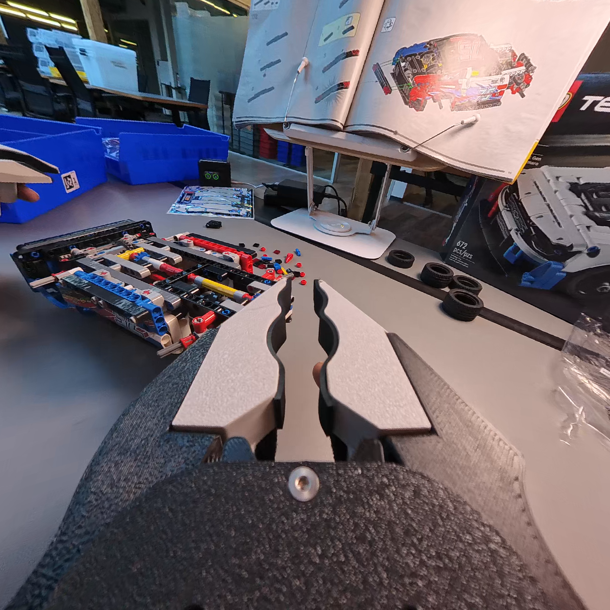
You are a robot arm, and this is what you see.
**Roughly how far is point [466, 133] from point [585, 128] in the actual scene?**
Approximately 120 mm.

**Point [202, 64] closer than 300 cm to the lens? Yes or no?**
No.

